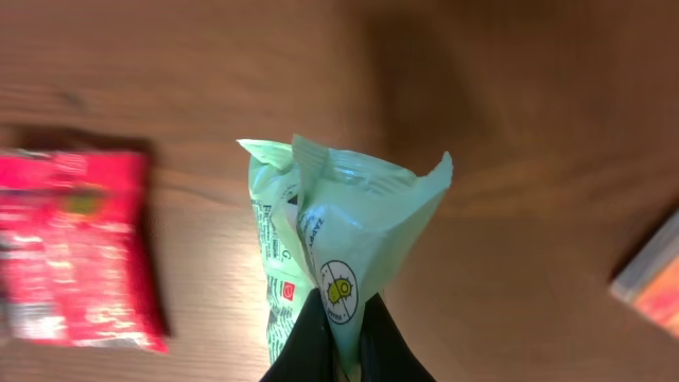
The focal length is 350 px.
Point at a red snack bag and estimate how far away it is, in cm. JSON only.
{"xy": [81, 298], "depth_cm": 23.8}
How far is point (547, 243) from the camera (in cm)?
24.5
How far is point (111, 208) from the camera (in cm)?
22.6
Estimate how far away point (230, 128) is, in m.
0.239
